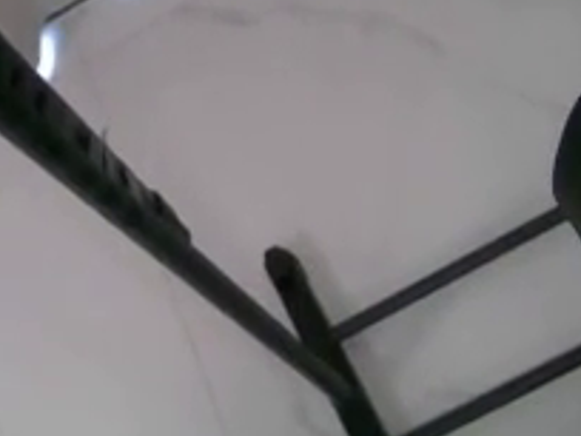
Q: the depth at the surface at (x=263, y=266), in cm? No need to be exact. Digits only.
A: 118
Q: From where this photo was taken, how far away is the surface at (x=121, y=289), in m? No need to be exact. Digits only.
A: 1.23
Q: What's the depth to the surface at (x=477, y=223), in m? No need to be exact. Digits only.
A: 1.13
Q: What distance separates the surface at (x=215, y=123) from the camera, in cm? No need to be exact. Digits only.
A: 129
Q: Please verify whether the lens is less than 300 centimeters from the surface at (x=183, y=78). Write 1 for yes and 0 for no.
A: 1
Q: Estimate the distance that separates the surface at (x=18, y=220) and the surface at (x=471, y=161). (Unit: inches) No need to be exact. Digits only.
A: 25
